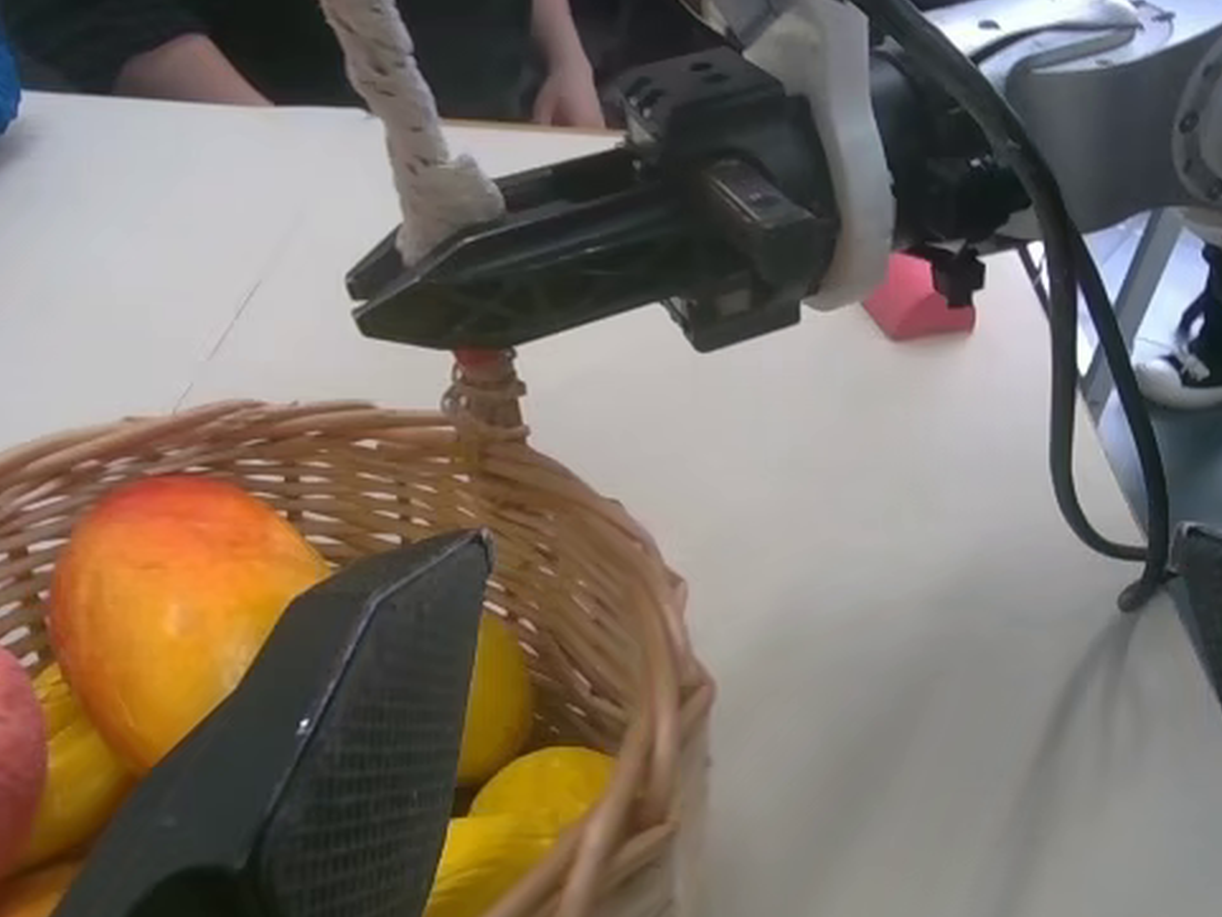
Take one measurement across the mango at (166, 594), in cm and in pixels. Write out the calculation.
True size ≈ 5.8 cm
Edge pixels: (74, 687), (261, 500)
Apparent size = sqrt((261 - 74)^2 + (687 - 500)^2) = 264 px
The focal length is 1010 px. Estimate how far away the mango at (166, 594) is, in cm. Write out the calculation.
Distance = focal length * true size / apparent size = 1010 * 5.8 / 264 = 22.2 cm
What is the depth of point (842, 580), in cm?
36.7
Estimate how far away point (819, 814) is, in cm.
29.2
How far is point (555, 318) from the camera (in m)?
0.21
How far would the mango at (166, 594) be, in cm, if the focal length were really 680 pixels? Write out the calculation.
Distance = focal length * true size / apparent size = 680 * 5.8 / 264 = 14.9 cm
